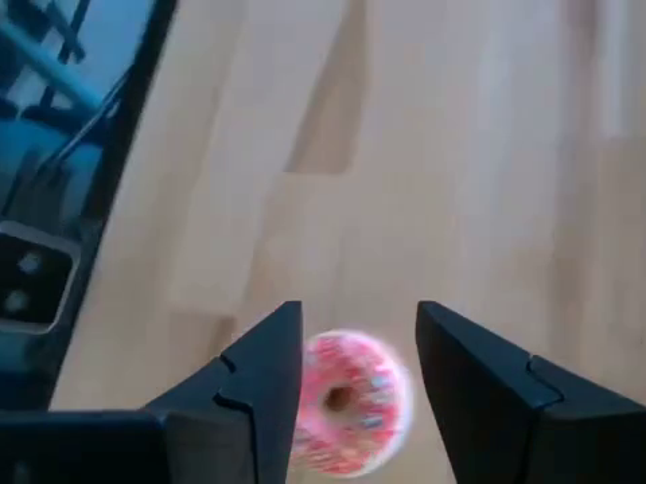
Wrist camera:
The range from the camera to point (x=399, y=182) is 0.179 m.
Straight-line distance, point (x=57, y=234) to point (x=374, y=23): 0.199 m.
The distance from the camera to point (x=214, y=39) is 0.247 m.
